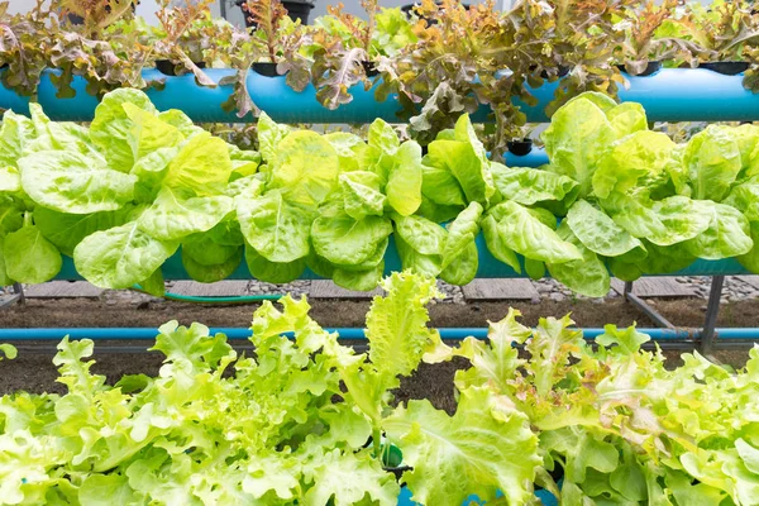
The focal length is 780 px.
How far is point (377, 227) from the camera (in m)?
1.13
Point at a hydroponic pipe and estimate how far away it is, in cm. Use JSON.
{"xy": [481, 270], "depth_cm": 122.6}
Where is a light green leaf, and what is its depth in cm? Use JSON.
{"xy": [75, 182], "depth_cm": 107.9}
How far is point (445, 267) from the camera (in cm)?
112.9
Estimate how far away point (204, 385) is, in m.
0.96
